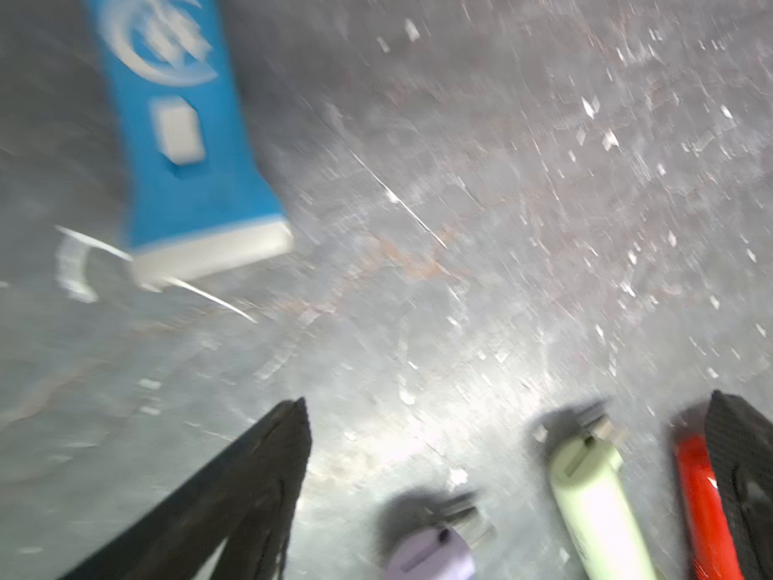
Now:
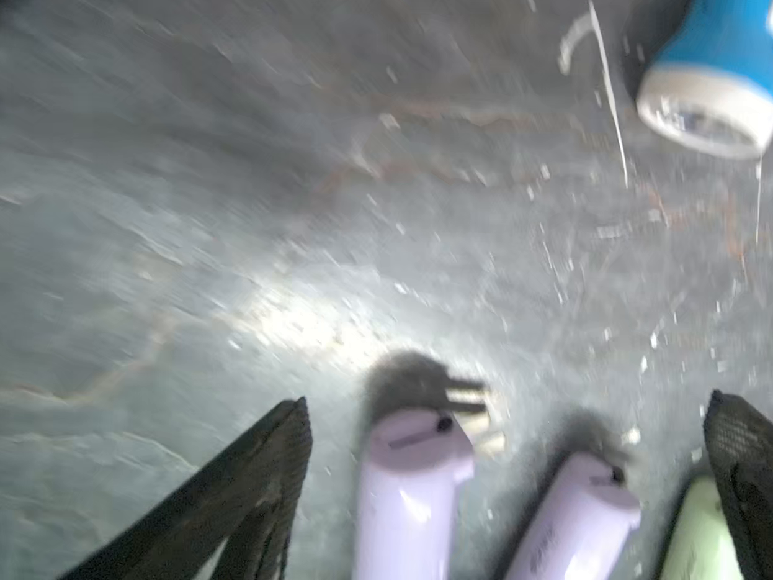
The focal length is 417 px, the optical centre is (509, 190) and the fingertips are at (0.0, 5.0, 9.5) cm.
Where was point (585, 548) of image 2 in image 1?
out of view
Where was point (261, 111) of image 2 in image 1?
out of view
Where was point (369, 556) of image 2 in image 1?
out of view
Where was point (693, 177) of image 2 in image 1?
[324, 257]
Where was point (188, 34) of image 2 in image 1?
out of view
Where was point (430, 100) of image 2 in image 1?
out of view
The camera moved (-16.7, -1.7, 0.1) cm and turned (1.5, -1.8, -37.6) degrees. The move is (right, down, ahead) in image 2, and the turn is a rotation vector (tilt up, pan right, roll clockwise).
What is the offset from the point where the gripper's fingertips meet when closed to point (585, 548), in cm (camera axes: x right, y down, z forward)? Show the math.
Match in image 1: out of view, so can't triangulate
Estimated depth ≈ 17.5 cm
Right of the camera ≈ 3.2 cm
Down from the camera ≈ 14.1 cm
Offset = (right, down, depth) - fingertips = (3.2, 14.1, 17.5) - (0.0, 5.0, 9.5) = (3.2, 9.1, 8.0) cm
Between the fingers? no
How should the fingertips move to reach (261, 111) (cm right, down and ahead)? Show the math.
Match in image 1: out of view, so can't triangulate
Estimated depth ≈ 13.1 cm
Right of the camera ≈ -7.8 cm
Down from the camera ≈ -2.3 cm
Offset = (right, down, depth) - fingertips = (-7.8, -2.3, 13.1) - (0.0, 5.0, 9.5) = (-7.8, -7.3, 3.6) cm
Between the fingers? no
